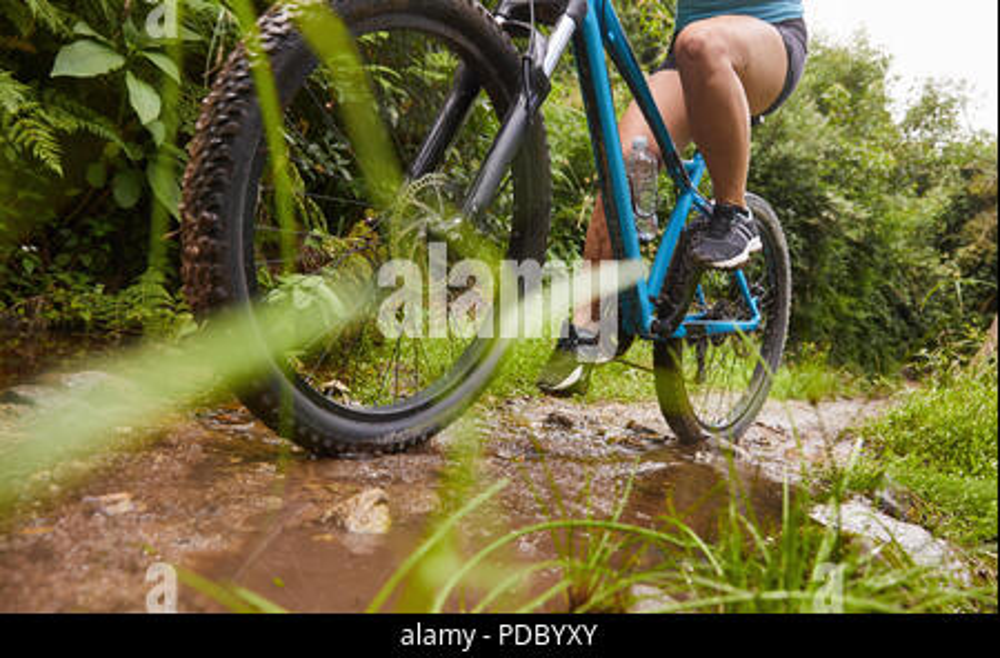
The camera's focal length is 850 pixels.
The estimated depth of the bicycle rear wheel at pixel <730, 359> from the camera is 2.50 m.
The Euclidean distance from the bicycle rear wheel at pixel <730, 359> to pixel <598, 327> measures 0.76 m.
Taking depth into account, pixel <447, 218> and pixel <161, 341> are 0.96 m apart.
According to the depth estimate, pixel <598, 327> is 1.90 m from the camera.
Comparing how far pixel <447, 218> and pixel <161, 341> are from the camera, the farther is pixel <161, 341>.
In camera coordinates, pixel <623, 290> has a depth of 1.83 m.
